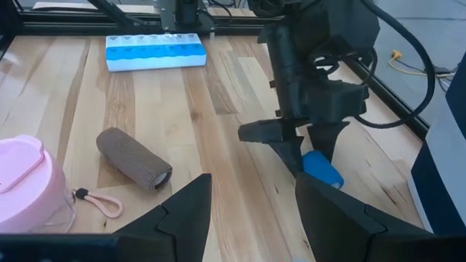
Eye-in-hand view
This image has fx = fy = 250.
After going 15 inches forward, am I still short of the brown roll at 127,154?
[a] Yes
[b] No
b

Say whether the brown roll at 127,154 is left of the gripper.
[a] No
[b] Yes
b

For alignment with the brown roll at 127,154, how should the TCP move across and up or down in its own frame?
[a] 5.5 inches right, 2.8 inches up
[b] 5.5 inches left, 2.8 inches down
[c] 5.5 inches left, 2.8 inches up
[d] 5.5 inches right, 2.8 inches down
b

